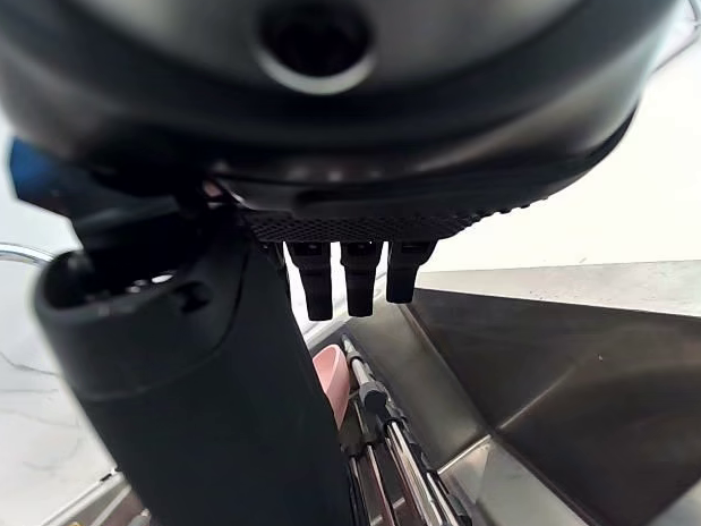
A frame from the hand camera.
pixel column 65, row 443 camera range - 576 millimetres
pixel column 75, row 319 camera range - 43 millimetres
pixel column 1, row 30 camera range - 37 millimetres
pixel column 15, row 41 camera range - 38 millimetres
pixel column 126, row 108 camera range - 42 millimetres
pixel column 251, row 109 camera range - 44 millimetres
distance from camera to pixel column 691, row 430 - 179 millimetres
